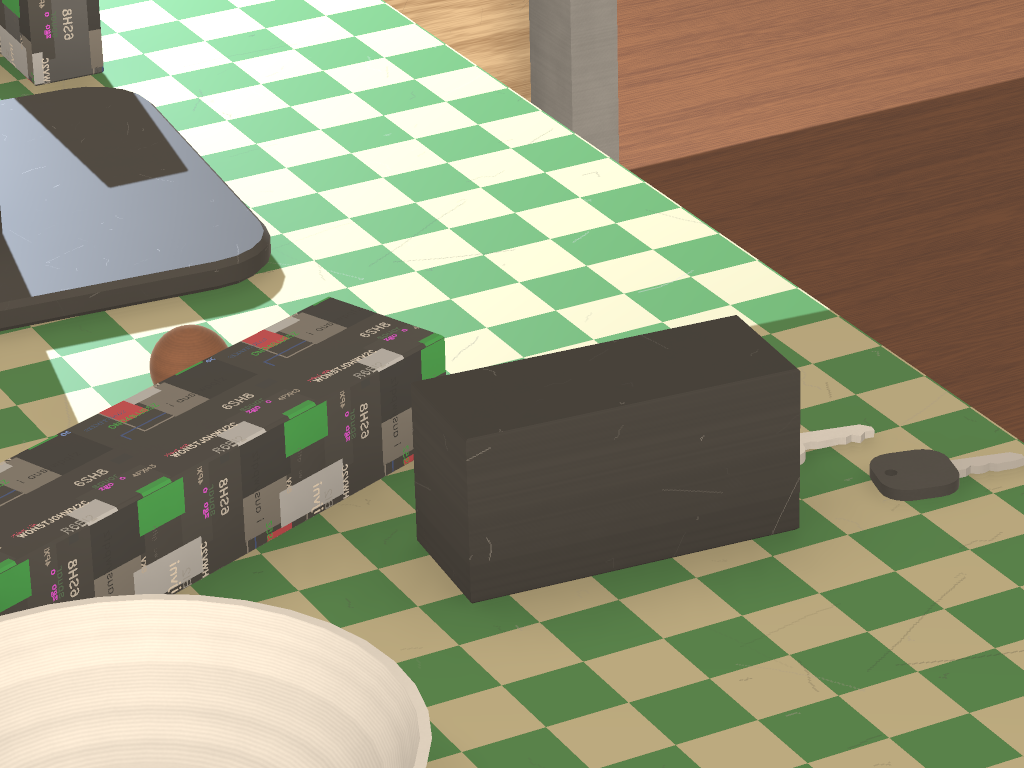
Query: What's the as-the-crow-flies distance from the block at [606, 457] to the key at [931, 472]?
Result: roughly 114 millimetres
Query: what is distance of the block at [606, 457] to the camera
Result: roughly 1144 millimetres
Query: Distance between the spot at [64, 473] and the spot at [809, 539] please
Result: roughly 214 millimetres
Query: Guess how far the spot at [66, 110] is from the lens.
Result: roughly 1455 millimetres
